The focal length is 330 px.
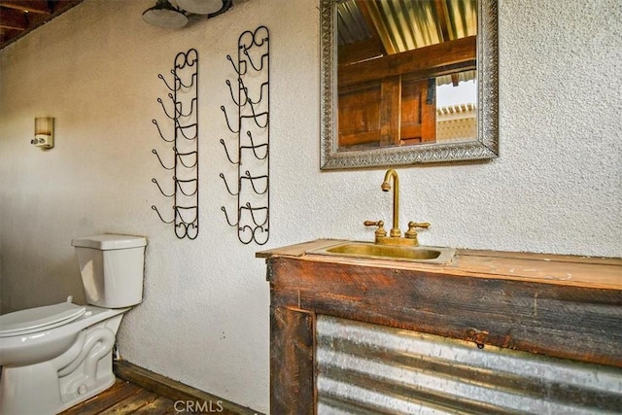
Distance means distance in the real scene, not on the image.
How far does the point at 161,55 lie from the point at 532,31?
68.8 inches

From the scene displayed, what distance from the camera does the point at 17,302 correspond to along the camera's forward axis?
2.72 meters

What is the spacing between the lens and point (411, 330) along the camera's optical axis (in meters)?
0.83

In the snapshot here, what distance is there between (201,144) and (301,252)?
0.99 metres

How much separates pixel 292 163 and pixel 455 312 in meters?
0.91

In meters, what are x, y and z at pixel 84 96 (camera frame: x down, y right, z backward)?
(-0.75, -1.54, -2.25)

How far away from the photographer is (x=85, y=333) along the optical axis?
5.81 feet

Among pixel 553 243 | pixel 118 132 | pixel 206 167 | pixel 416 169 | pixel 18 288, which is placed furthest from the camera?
pixel 18 288

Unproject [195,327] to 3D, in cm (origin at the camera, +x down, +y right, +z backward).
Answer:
(62, -59, -171)

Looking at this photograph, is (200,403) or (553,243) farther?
(200,403)

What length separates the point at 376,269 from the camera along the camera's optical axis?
842 mm

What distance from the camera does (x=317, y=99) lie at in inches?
54.1

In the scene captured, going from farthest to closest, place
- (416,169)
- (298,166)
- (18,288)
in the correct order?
1. (18,288)
2. (298,166)
3. (416,169)

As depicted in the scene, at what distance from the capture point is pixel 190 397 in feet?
5.51

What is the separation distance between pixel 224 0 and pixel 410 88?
1018 millimetres

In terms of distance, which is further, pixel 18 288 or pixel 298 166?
pixel 18 288

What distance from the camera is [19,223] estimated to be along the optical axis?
8.93 feet

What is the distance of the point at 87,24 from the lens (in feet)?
7.31

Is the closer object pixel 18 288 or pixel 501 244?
pixel 501 244

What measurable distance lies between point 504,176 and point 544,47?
1.30 ft

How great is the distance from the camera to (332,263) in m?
0.90

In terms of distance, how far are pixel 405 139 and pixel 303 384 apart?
2.86 feet

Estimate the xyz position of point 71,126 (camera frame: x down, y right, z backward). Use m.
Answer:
(-0.56, -1.68, -2.33)
